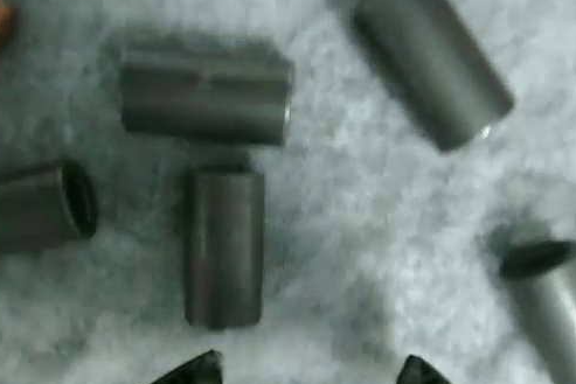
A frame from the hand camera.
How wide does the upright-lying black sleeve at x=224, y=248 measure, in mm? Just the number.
18
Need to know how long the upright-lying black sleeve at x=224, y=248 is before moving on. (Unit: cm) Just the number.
3.6
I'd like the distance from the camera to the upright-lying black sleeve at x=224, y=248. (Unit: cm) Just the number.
11.6
